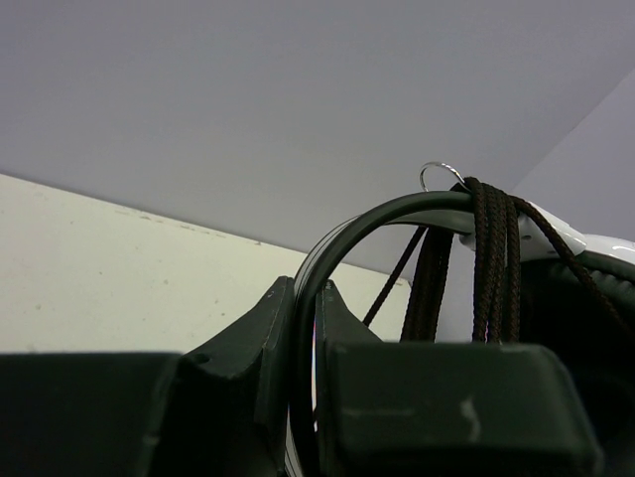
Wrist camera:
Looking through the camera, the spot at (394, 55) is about 63.1 centimeters away.
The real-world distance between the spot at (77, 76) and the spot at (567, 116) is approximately 90.0 centimeters.
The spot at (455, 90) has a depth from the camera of 70.1 centimeters.
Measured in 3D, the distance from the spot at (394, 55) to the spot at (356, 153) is 18.6 centimeters.
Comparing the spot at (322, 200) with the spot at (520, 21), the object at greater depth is the spot at (322, 200).
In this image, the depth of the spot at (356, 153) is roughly 75.0 centimeters.
